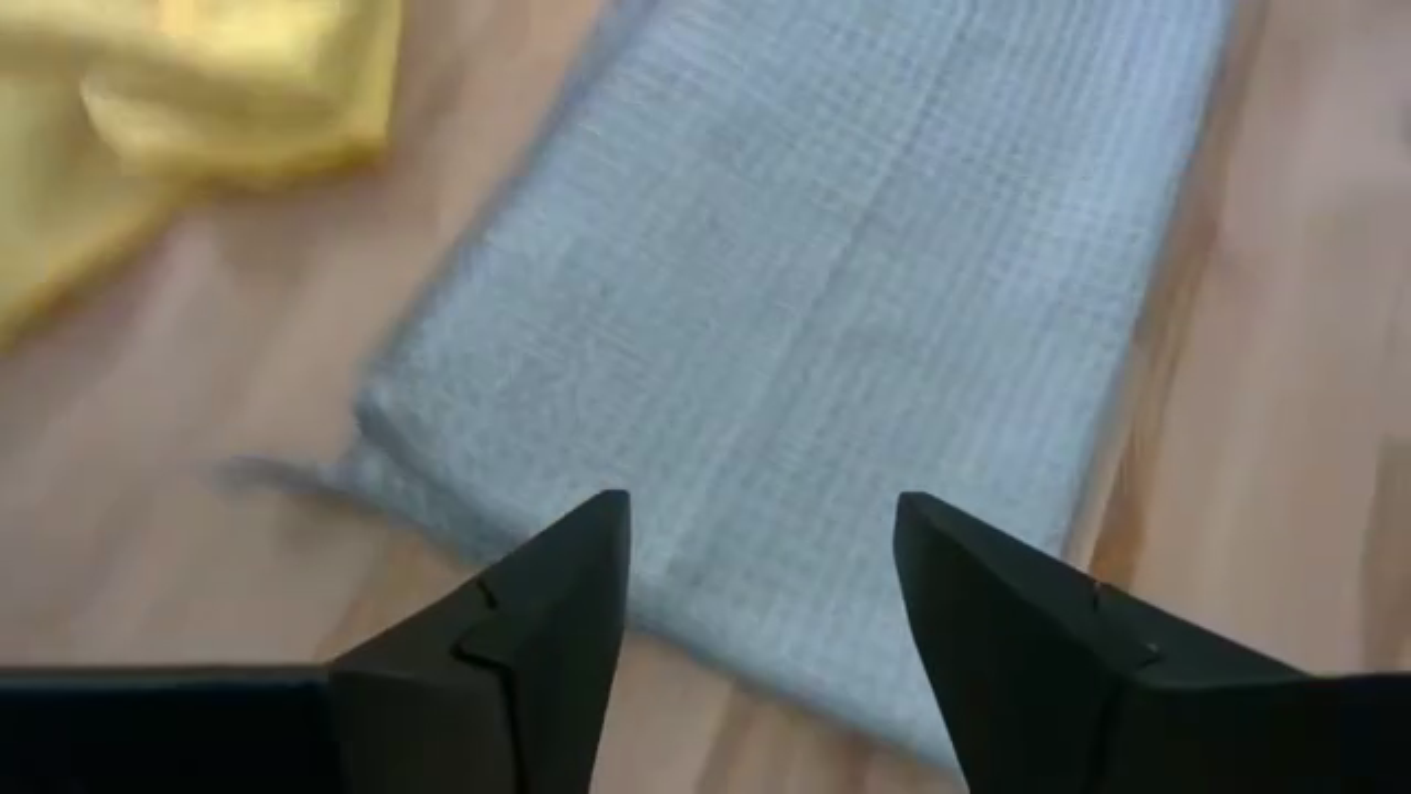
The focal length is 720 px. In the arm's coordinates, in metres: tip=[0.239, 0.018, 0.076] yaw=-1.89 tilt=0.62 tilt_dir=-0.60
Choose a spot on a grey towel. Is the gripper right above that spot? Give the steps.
Grey towel: pixel (777, 316)
Where the gripper would land: (681, 555)
Offset right in the image ≈ 0.029 m
Offset up in the image ≈ 0.074 m
Image right, in the arm's axes = (cos(yaw), sin(yaw)) = (cos(-1.89), sin(-1.89)) = (-0.314, -0.949)
Image up, in the arm's axes = (-sin(yaw), cos(yaw)) = (0.949, -0.314)
Move = offset right × image right + offset up × image up = 0.029 × (-0.314, -0.949) + 0.074 × (0.949, -0.314) = (0.061, -0.051) m
Goal = tip + move = (0.239, 0.018) + (0.061, -0.051) = (0.300, -0.033) m
Distance to move = √(0.061² + (-0.051)²) = 0.080 m
Lined up (within 0.02 m)? 0.080 ≥ 0.02, so no
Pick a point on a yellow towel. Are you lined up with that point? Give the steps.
Yellow towel: pixel (173, 95)
Where the gripper would land: (681, 555)
Offset right in the image ≈ -0.136 m
Offset up in the image ≈ 0.113 m
Image right, in the arm's axes = (cos(yaw), sin(yaw)) = (cos(-1.89), sin(-1.89)) = (-0.314, -0.949)
Image up, in the arm's axes = (-sin(yaw), cos(yaw)) = (0.949, -0.314)
Move = offset right × image right + offset up × image up = -0.136 × (-0.314, -0.949) + 0.113 × (0.949, -0.314) = (0.150, 0.094) m
Goal = tip + move = (0.239, 0.018) + (0.150, 0.094) = (0.389, 0.112) m
Distance to move = √(0.150² + 0.094²) = 0.177 m
Lined up (within 0.02 m)? 0.177 ≥ 0.02, so no
